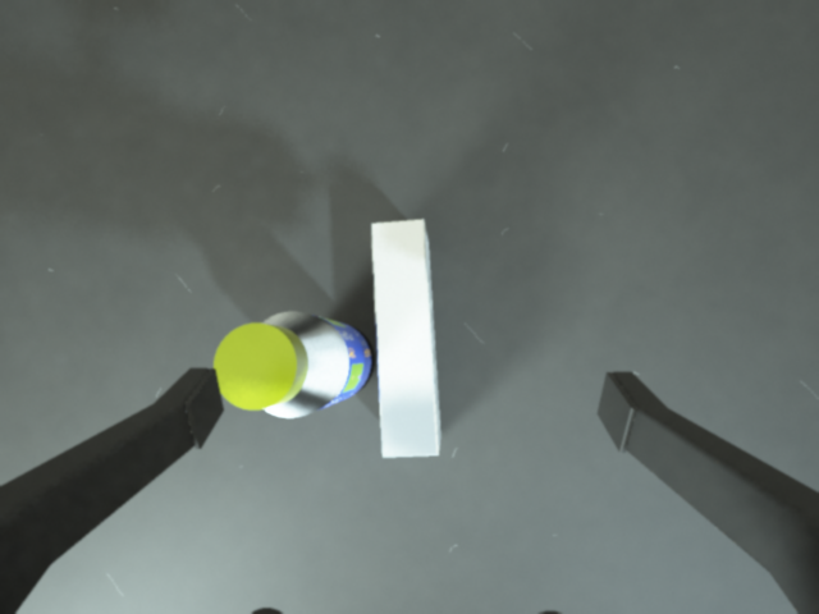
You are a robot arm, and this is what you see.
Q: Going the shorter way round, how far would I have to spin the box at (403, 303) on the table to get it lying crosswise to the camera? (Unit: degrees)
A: 87
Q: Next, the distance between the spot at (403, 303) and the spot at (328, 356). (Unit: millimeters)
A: 54
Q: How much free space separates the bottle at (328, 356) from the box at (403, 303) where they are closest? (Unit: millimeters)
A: 10
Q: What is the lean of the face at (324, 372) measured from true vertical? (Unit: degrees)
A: 22
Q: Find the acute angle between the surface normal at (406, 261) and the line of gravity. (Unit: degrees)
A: 0
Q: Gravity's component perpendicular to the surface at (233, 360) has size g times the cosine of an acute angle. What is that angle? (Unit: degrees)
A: 0
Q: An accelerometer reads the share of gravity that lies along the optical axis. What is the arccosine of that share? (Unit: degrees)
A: 8
